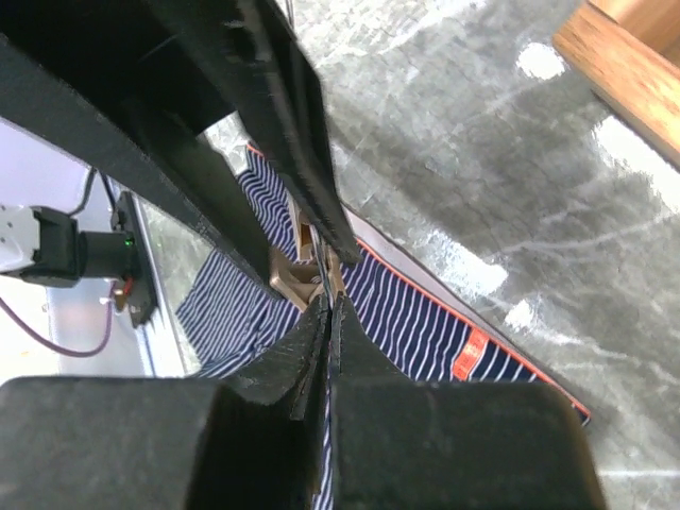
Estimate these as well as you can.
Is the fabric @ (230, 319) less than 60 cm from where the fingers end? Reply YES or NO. YES
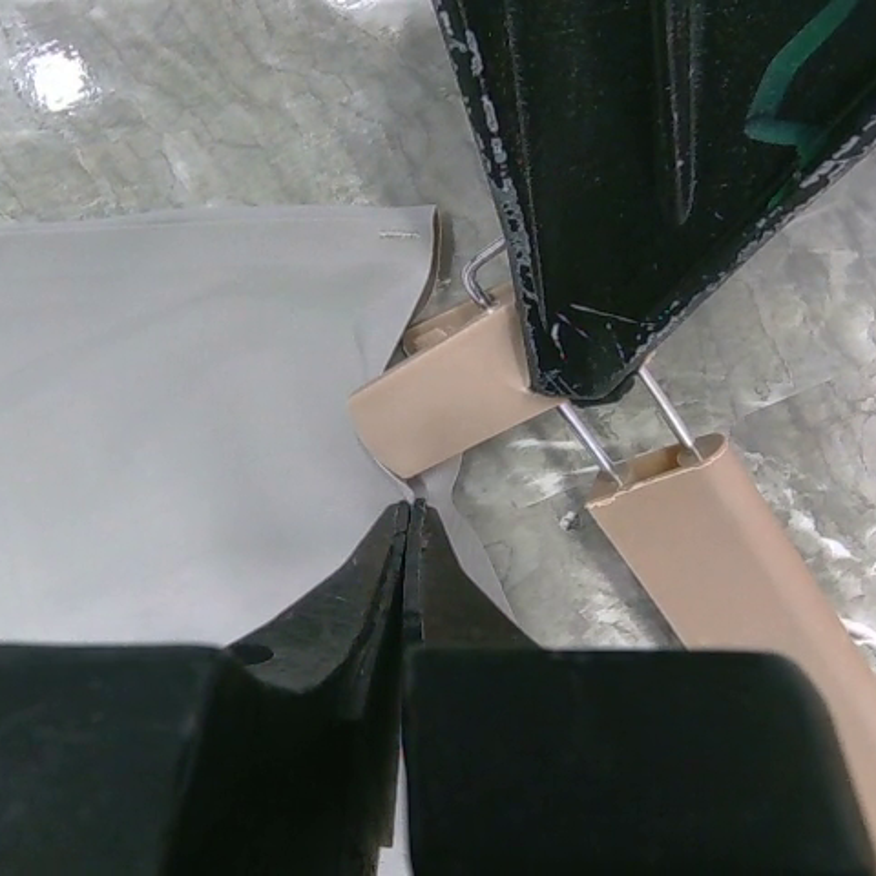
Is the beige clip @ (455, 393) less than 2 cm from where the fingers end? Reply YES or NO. NO
